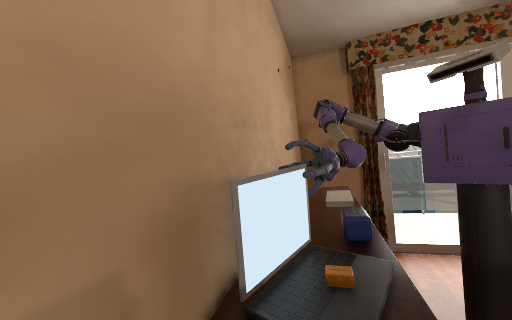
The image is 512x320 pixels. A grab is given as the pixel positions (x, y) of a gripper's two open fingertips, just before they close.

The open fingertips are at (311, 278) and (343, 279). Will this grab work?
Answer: No

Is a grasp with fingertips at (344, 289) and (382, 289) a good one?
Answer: No

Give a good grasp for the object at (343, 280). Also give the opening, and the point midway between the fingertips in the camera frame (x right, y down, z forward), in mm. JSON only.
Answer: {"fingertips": [[323, 283], [358, 284]], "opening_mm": 77, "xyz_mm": [192, 280, 473]}

